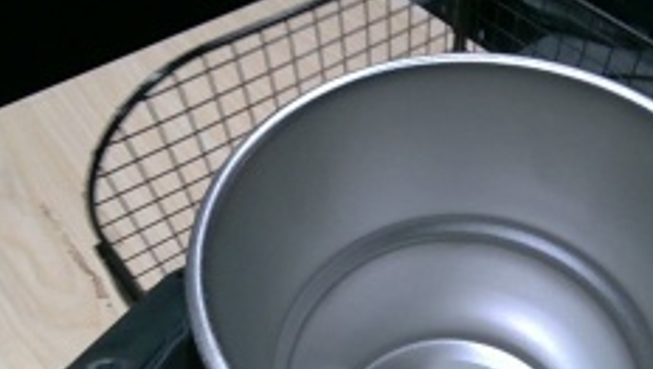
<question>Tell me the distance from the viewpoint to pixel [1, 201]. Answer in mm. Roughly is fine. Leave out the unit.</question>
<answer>428</answer>
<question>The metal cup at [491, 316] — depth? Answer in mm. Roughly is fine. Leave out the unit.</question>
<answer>120</answer>
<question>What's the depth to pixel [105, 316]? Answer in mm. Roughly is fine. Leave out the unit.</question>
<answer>360</answer>
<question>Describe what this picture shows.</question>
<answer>A close view looks down into a shiny grey metal container, with a black wire mesh rack or basket behind it on a pale wooden surface.</answer>
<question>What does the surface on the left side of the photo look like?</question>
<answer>It looks like light-coloured wood with a visible grain.</answer>
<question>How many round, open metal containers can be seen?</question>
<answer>Just one.</answer>
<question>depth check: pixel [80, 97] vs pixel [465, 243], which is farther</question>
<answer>pixel [80, 97]</answer>
